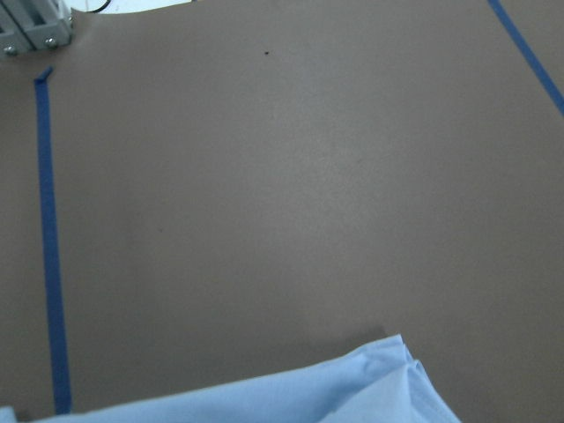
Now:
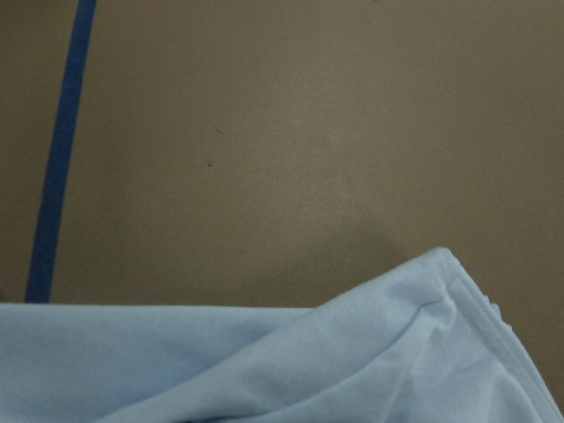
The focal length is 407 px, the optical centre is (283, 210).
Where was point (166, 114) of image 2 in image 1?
[120, 201]
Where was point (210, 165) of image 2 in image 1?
[161, 231]
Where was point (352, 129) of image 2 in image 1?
[267, 169]
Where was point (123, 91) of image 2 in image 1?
[86, 192]
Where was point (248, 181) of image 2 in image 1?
[192, 236]
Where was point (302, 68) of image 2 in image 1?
[219, 131]
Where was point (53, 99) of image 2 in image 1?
[36, 214]
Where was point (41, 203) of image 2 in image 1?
[46, 295]
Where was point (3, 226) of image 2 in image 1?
[23, 319]
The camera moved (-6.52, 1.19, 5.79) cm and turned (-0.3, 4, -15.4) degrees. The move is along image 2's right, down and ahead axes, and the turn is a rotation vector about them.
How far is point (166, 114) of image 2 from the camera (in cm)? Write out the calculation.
Same point in image 1: (120, 201)
Lens distortion: small
With the camera's turn undone = (120, 201) rotated by (0.3, -4, 15.4) degrees = (95, 150)
Shift in x = 95 - 166 = -71 px
Pixels from centre = 95 - 283 = -188 px
Depth = (focal length * move right - pixels from centre * move ahead) / shift = (407 * (-6.52) - (-188) * 5.79) / (-71) = (-2653.64 - (-1088.52)) / (-71) = -1565.12 / (-71) = 22.0 cm
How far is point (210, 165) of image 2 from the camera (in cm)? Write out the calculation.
Same point in image 1: (161, 231)
Lens distortion: small
With the camera's turn undone = (161, 231) rotated by (0.3, -4, 15.4) degrees = (129, 192)
Shift in x = 129 - 210 = -81 px
Pixels from centre = 129 - 283 = -154 px
Depth = (focal length * move right - pixels from centre * move ahead) / shift = (407 * (-6.52) - (-154) * 5.79) / (-81) = (-2653.64 - (-891.66)) / (-81) = -1761.98 / (-81) = 21.8 cm
